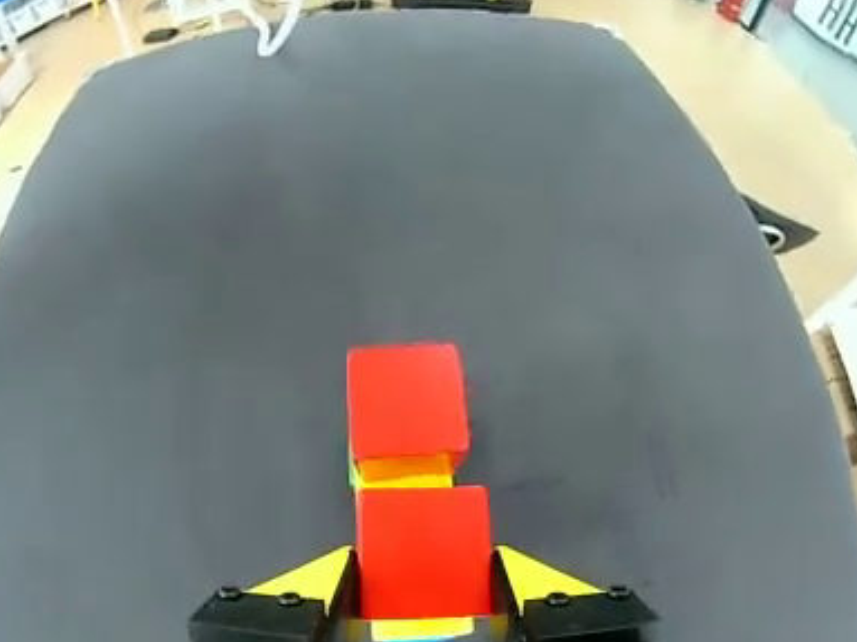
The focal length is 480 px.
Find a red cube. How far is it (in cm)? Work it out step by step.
Position in the image: (424, 537)
Edge pixels: (359, 556), (491, 549)
Size in pixels = √((491 - 359)² + (556 - 549)²) = 132 px
Actual size ≈ 2.9 cm
Depth = focal length · actual size / size in pixels = 480 · 2.9 / 132 = 10.5 cm
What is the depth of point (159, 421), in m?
0.228
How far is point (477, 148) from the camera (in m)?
0.328
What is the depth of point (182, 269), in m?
0.267
